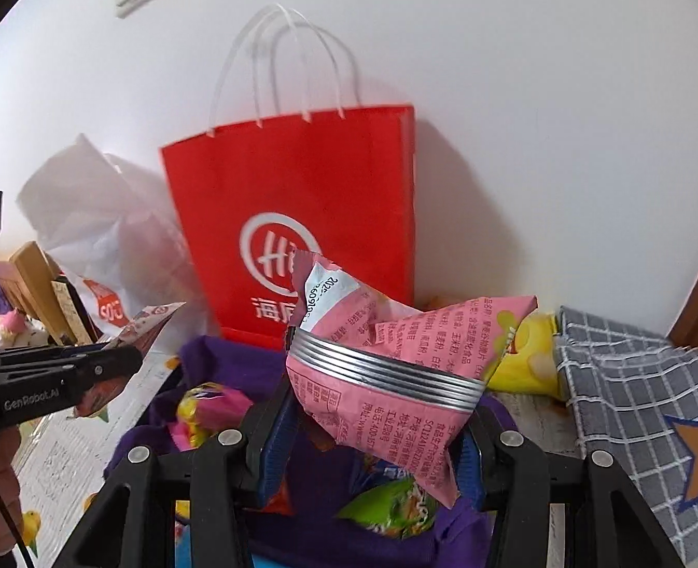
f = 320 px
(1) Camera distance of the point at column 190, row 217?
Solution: 28.4 centimetres.
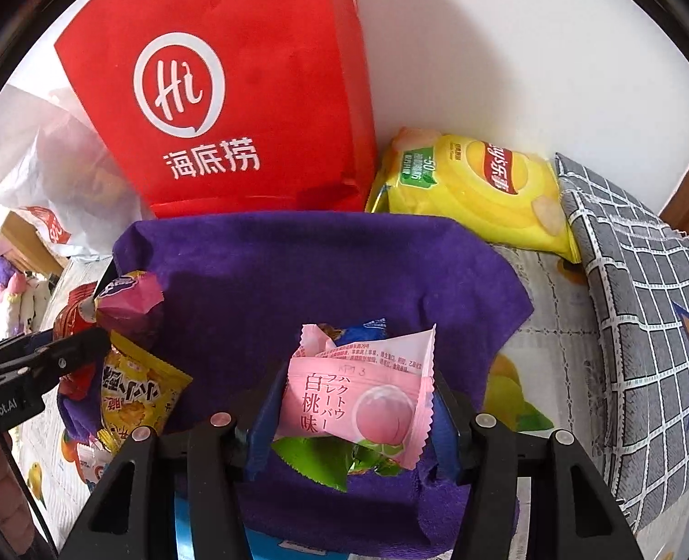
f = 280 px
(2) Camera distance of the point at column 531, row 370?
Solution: 14.9 centimetres.
